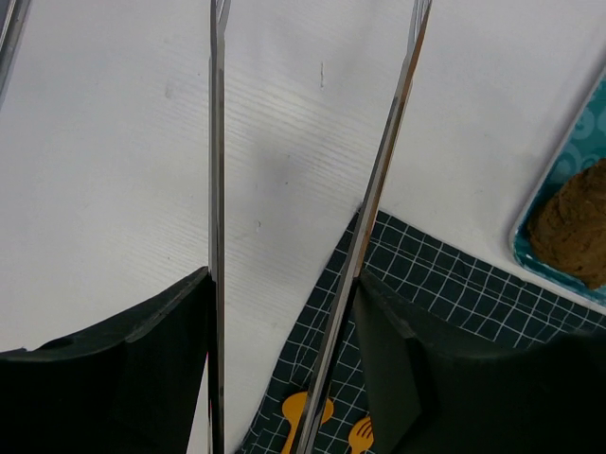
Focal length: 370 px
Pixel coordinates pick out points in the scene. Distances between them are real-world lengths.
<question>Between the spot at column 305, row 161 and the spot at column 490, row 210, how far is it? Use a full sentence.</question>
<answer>The segment joining the spot at column 490, row 210 and the spot at column 305, row 161 has a length of 149 mm.</answer>
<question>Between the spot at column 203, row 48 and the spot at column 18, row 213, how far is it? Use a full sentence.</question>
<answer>The segment joining the spot at column 18, row 213 and the spot at column 203, row 48 has a length of 179 mm.</answer>
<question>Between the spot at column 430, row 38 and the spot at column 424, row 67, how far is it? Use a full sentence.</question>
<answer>The segment joining the spot at column 424, row 67 and the spot at column 430, row 38 has a length of 20 mm.</answer>
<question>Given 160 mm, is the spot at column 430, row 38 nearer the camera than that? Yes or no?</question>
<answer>No.</answer>
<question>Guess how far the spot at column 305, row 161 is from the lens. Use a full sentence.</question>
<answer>Looking through the camera, the spot at column 305, row 161 is about 269 mm away.</answer>
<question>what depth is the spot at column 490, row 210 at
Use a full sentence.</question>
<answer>Measured from the camera, the spot at column 490, row 210 is 285 mm away.</answer>
